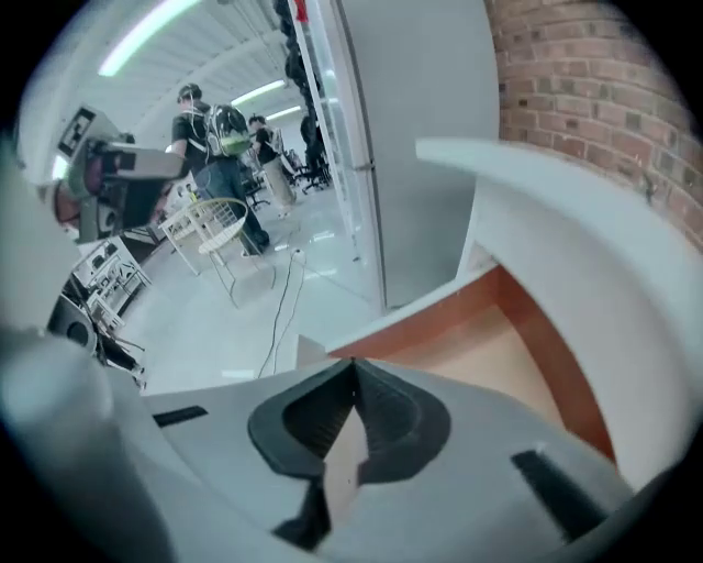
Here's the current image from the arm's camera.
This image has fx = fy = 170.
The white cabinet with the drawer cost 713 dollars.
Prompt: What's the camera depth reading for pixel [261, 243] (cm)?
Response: 191.5

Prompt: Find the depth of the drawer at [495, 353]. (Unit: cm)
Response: 18.5

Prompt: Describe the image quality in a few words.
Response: Strong fisheye distortion with dark corners.

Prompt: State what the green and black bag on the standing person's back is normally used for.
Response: A backpack is normally used for carrying personal belongings on the back.

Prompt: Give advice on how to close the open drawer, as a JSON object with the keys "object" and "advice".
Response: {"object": "drawer", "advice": "Push the front panel gently and evenly until it is shut, keeping the gripper clear of the closing gap."}

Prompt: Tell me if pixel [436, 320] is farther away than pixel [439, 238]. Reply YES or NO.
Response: NO

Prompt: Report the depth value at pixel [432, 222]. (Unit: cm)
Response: 57.3

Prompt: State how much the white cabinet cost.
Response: The white cabinet cost 713 dollars.

